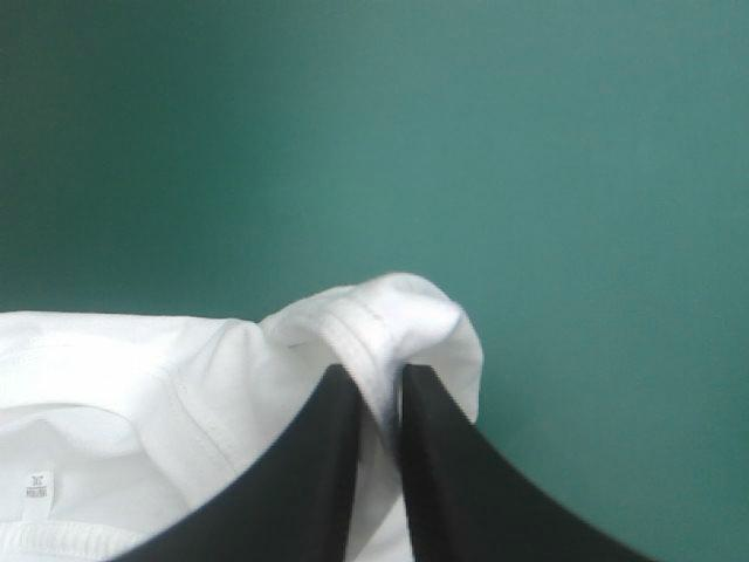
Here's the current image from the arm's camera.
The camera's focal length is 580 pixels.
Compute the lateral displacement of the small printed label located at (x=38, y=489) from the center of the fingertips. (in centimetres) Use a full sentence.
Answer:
Centering the tool tip on the small printed label located at (x=38, y=489) calls for a sideways translation of 11.0 centimetres to the left.
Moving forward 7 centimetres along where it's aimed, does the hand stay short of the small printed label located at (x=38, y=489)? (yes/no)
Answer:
no
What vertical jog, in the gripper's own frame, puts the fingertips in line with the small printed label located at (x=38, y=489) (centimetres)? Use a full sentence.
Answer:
The up/down offset of the small printed label located at (x=38, y=489) from the tool axis, in the tool frame, is 6.5 centimetres down.
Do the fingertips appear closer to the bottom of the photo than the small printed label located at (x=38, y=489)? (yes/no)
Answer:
No.
